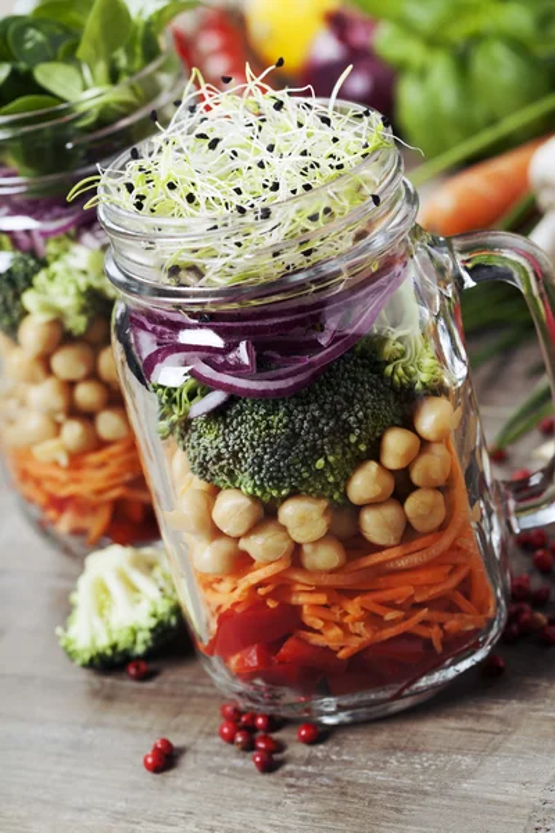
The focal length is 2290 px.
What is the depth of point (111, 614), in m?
0.61
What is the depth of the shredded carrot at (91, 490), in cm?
64.1
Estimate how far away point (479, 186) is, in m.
0.81
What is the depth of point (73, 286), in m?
0.61
